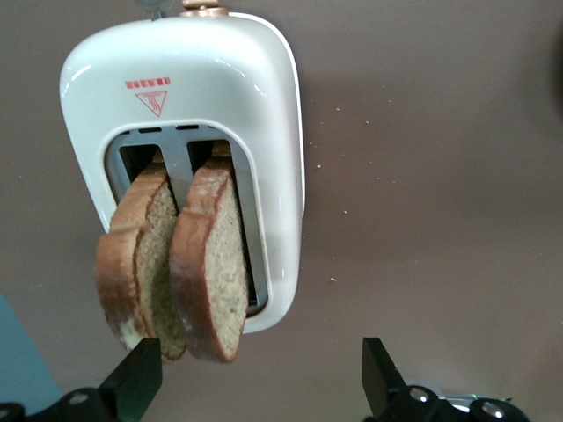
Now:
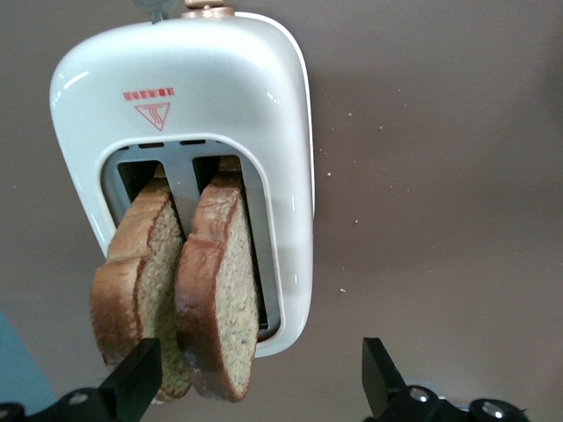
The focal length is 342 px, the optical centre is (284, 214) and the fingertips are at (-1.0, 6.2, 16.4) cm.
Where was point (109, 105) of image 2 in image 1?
[112, 93]
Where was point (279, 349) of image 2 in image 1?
[267, 325]
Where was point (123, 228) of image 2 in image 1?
[124, 203]
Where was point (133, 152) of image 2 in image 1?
[133, 136]
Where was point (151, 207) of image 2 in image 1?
[150, 186]
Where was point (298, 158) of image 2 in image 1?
[284, 144]
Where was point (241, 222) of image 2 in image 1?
[231, 201]
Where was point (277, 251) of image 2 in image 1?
[264, 229]
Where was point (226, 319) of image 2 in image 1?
[215, 283]
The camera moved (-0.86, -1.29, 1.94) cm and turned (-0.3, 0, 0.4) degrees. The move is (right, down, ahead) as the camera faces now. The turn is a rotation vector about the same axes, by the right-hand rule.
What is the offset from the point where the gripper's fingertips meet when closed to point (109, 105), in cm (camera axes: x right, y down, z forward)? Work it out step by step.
In image 1: (112, 93)
Lens distortion: small
Without the rotation = (112, 93) rotated by (0.3, 0, -0.4) degrees = (111, 92)
Disparity in y = 92 - 105 = -13 px
Pixels from centre = 92 - 214 = -122 px
Depth = (focal length * move down - pixels from centre * move ahead) / disparity = (342 * (-1.29) - (-122) * 1.94) / (-13) = (-441.18 - (-236.68)) / (-13) = -204.5 / (-13) = 15.7 cm
Right of the camera = (x - centre x) * depth / focal length = (109 - 284) * 15.7 / 342 = -8.0 cm
Down from the camera = (y - centre y) * depth / focal length = (105 - 214) * 15.7 / 342 = -5.0 cm
Offset = (right, down, depth) - fingertips = (-8.0, -5.0, 15.7) - (-1.0, 6.2, 16.4) = (-7.0, -11.2, -0.7) cm
Between the fingers? no
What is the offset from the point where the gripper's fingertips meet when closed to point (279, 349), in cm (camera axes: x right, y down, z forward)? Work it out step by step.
In image 1: (267, 325)
Lens distortion: small
Without the rotation = (267, 325) rotated by (0.3, 0, -0.4) degrees = (268, 323)
Disparity in y = 323 - 349 = -26 px
Pixels from centre = 323 - 214 = 109 px
Depth = (focal length * move down - pixels from centre * move ahead) / disparity = (342 * (-1.29) - 109 * 1.94) / (-26) = (-441.18 - 211.46) / (-26) = -652.64 / (-26) = 25.1 cm
Right of the camera = (x - centre x) * depth / focal length = (279 - 284) * 25.1 / 342 = -0.4 cm
Down from the camera = (y - centre y) * depth / focal length = (349 - 214) * 25.1 / 342 = 9.9 cm
Offset = (right, down, depth) - fingertips = (-0.4, 9.9, 25.1) - (-1.0, 6.2, 16.4) = (0.6, 3.7, 8.7) cm
Between the fingers? no
